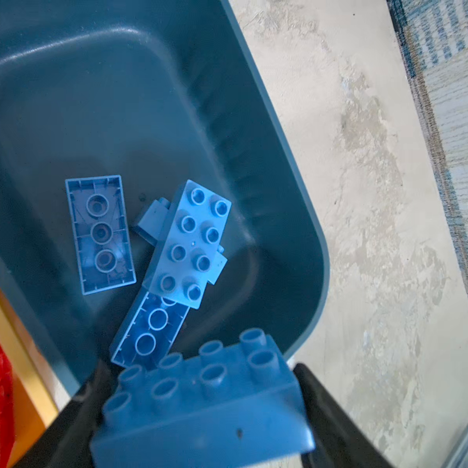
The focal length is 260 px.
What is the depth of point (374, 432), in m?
0.282
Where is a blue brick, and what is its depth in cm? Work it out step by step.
Pixel: (203, 413)
Edges: (96, 432), (299, 386)
Size in the image = sqrt((299 - 96)**2 + (432 - 386)**2) = 208 px
Real size ~ 6.0 cm
Distance from the camera = focal length * real size / size in the image = 260 * 6.0 / 208 = 7.5 cm
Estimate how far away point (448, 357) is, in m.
0.343
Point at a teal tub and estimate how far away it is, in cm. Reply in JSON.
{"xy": [41, 101], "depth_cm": 16.2}
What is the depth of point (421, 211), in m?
0.333
